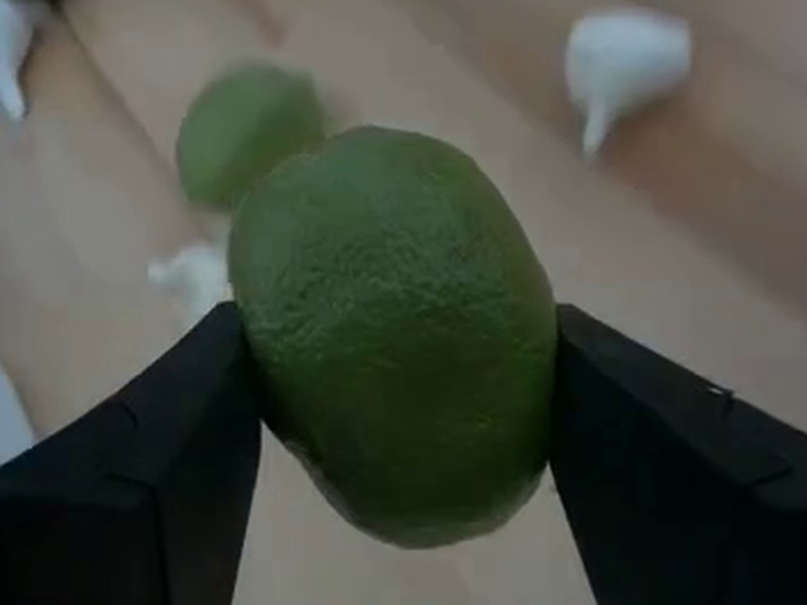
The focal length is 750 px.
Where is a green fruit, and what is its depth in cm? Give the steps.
Position in the image: (385, 270)
Edge pixels: (349, 131), (459, 537)
Span in pixels = sqrt((459 - 349)^2 + (537 - 131)^2) = 421 px
Real span: about 5.3 cm
Distance from the camera = focal length * real span / span in pixels = 750 * 5.3 / 421 = 9.4 cm
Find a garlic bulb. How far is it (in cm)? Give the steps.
Position in the image: (631, 40)
Edge pixels: (579, 21), (647, 102)
Span in pixels = sqrt((647 - 579)^2 + (102 - 21)^2) = 106 px
Real span: about 2.9 cm
Distance from the camera = focal length * real span / span in pixels = 750 * 2.9 / 106 = 20.5 cm
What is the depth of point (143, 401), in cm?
7.4
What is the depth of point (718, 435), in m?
0.066
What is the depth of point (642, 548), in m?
0.074
